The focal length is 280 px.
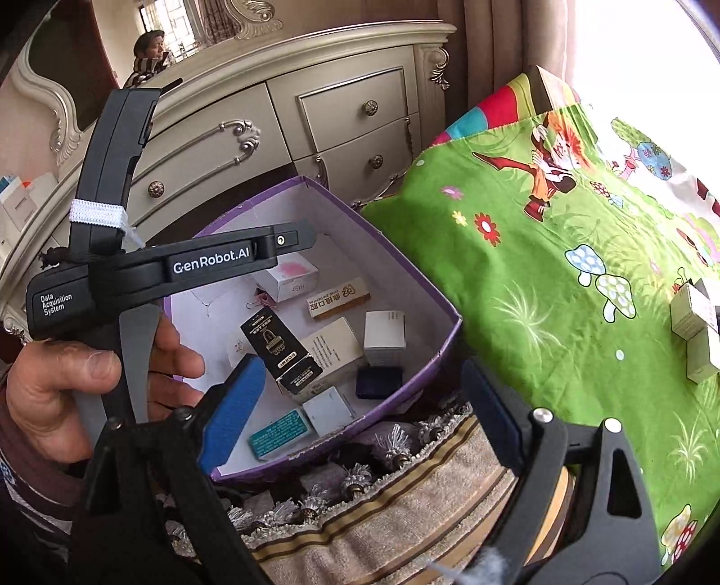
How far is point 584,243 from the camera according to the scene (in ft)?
0.76

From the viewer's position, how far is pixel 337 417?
9.68 inches

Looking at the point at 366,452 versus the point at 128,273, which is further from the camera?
the point at 366,452

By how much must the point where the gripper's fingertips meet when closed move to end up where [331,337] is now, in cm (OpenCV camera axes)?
(-3.5, 2.3, 15.2)

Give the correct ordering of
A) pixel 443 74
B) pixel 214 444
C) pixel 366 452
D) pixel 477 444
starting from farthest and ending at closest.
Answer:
pixel 443 74
pixel 366 452
pixel 477 444
pixel 214 444

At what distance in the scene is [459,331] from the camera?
0.664ft

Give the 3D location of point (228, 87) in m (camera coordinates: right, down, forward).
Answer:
(-0.187, -0.265, 0.278)

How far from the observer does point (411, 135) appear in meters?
0.51

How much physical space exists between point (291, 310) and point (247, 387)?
0.28m

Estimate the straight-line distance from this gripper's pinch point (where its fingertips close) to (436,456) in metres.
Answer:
0.08

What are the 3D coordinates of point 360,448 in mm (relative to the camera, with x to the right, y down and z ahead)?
(-3, 135, 192)

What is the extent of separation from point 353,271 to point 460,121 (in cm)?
25.1

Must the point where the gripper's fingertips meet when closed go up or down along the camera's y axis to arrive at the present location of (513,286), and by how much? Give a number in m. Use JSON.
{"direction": "up", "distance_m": 0.030}

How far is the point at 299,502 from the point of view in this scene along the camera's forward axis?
0.471 feet

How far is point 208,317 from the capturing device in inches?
15.04

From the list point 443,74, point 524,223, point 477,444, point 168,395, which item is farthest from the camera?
point 443,74

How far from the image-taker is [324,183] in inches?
18.27

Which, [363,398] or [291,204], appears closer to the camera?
[363,398]

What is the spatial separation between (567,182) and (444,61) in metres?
0.32

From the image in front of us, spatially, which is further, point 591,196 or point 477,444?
point 591,196

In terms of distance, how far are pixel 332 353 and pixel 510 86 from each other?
41.8cm

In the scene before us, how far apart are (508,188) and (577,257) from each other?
0.366 feet

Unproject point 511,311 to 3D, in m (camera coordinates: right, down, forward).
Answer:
(0.118, 0.025, 0.199)

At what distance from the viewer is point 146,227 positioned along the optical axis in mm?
356

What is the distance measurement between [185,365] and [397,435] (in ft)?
0.50

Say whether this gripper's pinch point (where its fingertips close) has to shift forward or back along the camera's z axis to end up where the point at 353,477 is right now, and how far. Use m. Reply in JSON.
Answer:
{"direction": "forward", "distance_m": 0.020}

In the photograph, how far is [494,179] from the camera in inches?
10.73
